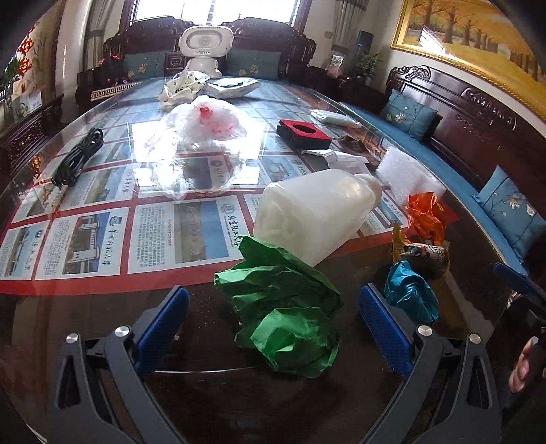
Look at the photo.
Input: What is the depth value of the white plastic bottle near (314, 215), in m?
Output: 0.116m
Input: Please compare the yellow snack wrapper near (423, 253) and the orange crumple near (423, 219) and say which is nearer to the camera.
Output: the yellow snack wrapper
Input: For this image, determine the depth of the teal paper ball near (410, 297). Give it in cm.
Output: 10.9cm
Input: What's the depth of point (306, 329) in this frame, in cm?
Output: 9.3cm
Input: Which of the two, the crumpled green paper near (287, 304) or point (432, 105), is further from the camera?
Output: point (432, 105)
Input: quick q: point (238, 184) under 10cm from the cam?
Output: nope
